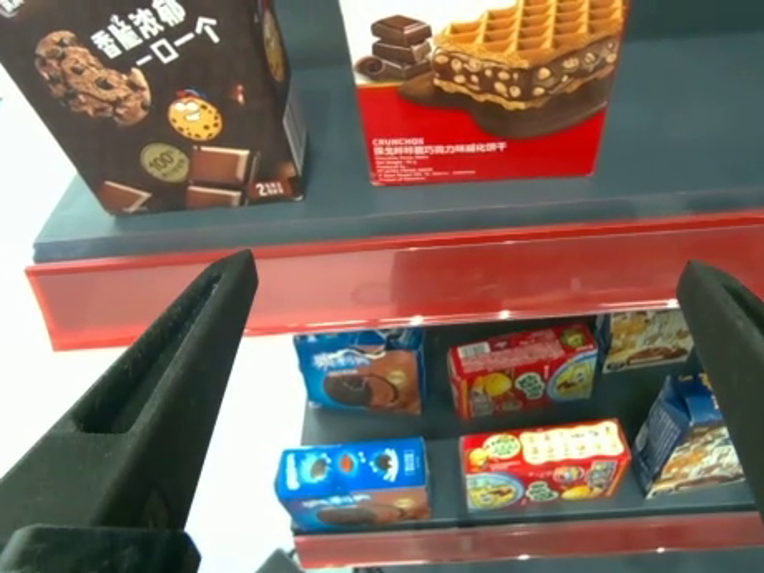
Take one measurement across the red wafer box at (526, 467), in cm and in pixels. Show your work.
Physical size ≈ 13.4 cm
Edges: (465, 474), (628, 456)
Apparent size = √((628 - 465)² + (474 - 456)²) = 164 px
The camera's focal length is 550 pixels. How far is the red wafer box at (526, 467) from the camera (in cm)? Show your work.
Distance from the camera = focal length × physical size / apparent size = 550 × 13.4 / 164 = 44.9 cm
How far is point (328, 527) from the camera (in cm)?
47.4
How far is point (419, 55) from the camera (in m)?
0.168
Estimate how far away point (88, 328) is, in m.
0.212
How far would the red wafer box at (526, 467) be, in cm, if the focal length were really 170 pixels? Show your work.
Distance from the camera = focal length × physical size / apparent size = 170 × 13.4 / 164 = 13.9 cm
